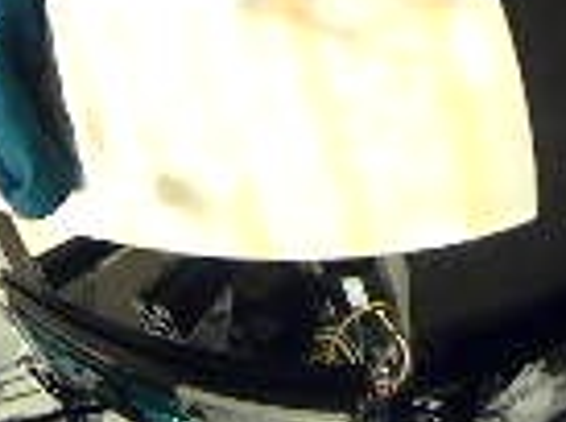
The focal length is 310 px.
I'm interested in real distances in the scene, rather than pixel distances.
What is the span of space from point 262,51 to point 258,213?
0.338ft

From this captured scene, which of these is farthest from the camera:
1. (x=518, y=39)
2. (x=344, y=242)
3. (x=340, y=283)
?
(x=340, y=283)

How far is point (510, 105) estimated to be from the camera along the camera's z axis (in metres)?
0.14

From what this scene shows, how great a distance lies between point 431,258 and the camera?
2.987ft

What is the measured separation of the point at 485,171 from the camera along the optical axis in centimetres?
15.9

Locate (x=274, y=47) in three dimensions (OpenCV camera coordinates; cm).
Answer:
(-0.3, -8.5, 15.4)

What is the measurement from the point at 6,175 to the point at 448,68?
0.37 m

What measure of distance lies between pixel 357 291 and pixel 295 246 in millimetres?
438

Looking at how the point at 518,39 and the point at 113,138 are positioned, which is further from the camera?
the point at 113,138

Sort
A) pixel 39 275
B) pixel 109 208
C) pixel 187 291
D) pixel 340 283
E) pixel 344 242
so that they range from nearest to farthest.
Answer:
pixel 344 242
pixel 109 208
pixel 187 291
pixel 39 275
pixel 340 283

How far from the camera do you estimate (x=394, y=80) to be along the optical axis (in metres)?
0.15

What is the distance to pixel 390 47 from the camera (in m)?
0.14

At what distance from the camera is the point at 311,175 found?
0.19 metres

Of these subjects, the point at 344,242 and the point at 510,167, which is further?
the point at 344,242

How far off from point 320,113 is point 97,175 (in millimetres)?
207

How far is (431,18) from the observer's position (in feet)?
0.41

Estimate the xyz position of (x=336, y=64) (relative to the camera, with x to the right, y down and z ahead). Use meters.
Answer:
(0.029, -0.072, 0.150)

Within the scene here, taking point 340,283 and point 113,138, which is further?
point 340,283

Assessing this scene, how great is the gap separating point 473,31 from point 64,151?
0.32 m

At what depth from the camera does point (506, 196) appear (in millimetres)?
164

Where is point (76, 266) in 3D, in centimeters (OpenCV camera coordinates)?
(-28.3, 11.0, 43.8)

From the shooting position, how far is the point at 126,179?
0.25 meters

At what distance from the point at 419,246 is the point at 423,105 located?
0.08 metres
